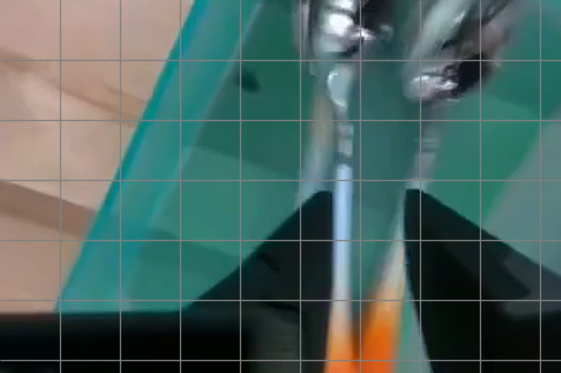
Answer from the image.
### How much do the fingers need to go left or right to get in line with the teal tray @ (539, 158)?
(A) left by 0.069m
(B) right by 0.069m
(B) right by 0.069m

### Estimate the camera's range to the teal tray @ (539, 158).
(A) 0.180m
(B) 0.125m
(A) 0.180m

